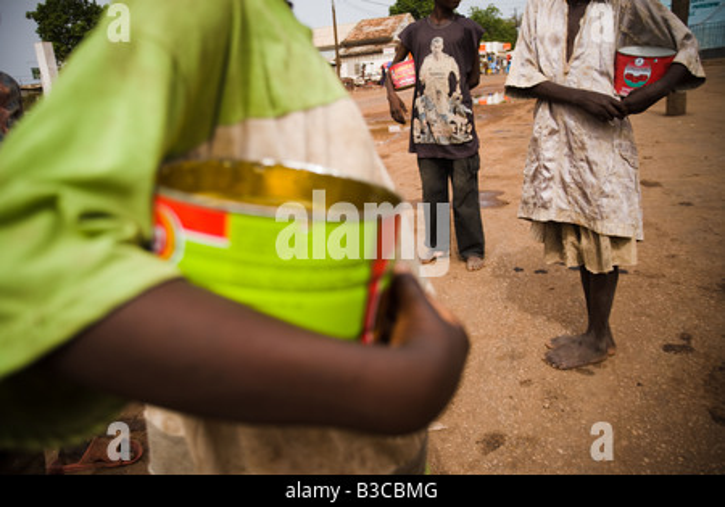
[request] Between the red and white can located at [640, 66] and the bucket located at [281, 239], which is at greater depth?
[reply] The red and white can.
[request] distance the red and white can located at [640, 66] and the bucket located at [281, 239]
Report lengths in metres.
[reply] Best guess: 1.243 metres.
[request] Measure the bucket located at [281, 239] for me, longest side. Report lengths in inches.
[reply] It measures roughly 8.0 inches.
